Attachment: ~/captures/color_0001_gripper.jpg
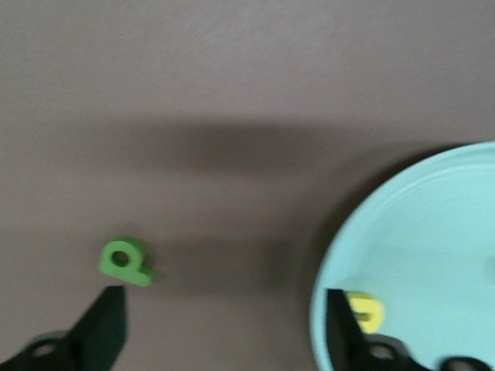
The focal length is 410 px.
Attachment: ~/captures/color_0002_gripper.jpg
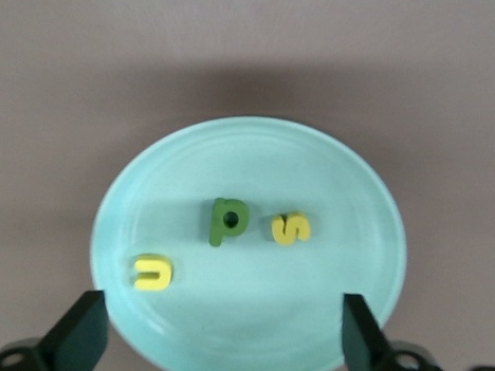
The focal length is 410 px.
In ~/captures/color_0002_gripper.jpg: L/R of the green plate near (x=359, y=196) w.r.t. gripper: right
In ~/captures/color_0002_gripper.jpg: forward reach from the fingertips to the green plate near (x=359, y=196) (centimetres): 9.5
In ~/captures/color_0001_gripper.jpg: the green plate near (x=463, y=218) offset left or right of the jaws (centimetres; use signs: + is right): 13.4
